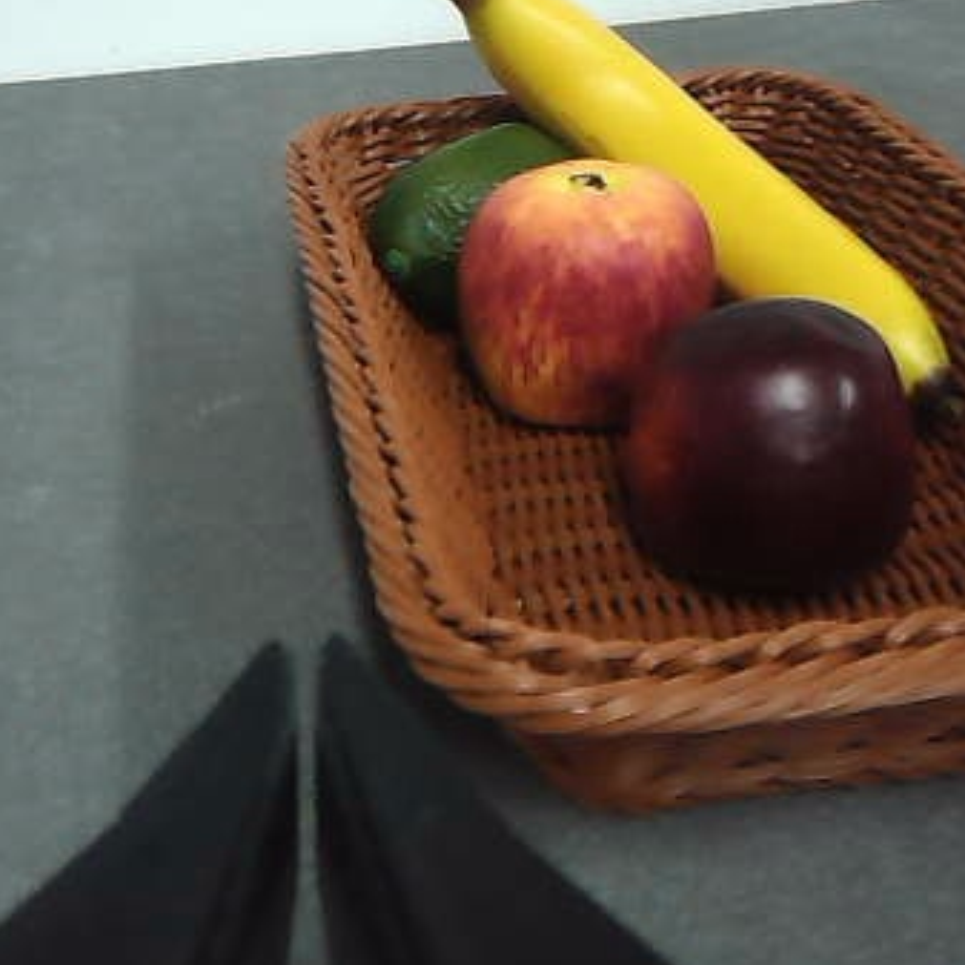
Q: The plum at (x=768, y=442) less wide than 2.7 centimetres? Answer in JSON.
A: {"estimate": false}
